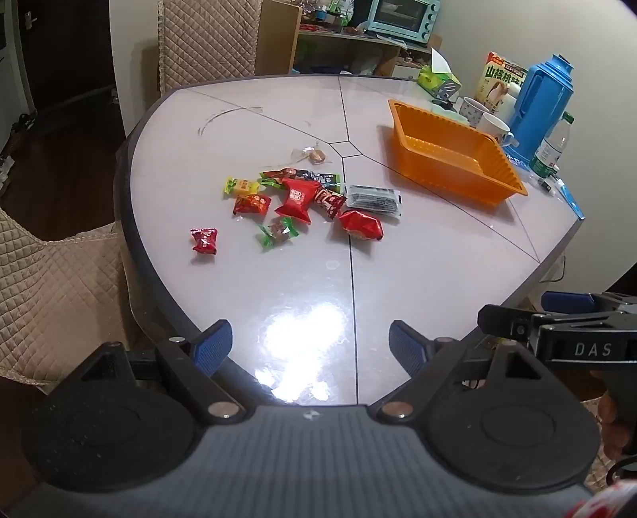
Seen from the camera, the spot at pixel (125, 369) lies at a depth of 7 cm.
Between the silver-and-black packet at (373, 200) and the empty orange tray at (457, 153), the lens is nearest to the silver-and-black packet.
From where the picture was taken, the spot at pixel (164, 481) is about 4 cm away.
The spot at pixel (335, 67) appears at a camera distance of 144 cm.
In this image, the spot at pixel (539, 109) is behind the spot at pixel (444, 310) by roughly 20 cm.
